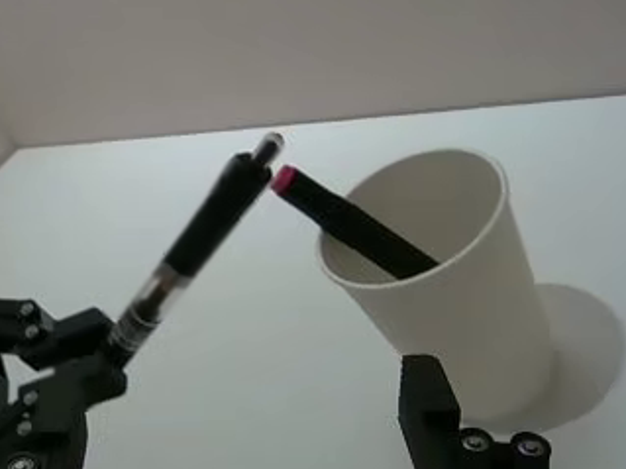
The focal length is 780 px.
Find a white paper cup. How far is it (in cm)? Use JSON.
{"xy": [469, 312], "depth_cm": 32.0}
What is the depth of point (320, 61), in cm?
63.4
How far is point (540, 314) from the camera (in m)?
0.355
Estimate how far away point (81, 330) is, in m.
0.276
